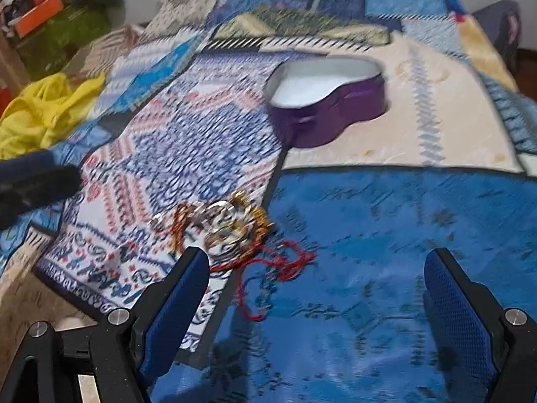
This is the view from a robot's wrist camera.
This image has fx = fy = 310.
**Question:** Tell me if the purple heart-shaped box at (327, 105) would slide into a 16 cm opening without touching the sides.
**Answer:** Yes.

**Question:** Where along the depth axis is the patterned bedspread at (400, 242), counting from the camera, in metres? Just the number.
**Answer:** 0.155

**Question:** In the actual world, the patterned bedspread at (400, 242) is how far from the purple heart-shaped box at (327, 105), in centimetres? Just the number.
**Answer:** 10.8

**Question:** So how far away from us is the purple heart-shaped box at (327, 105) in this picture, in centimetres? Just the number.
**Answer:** 21.5

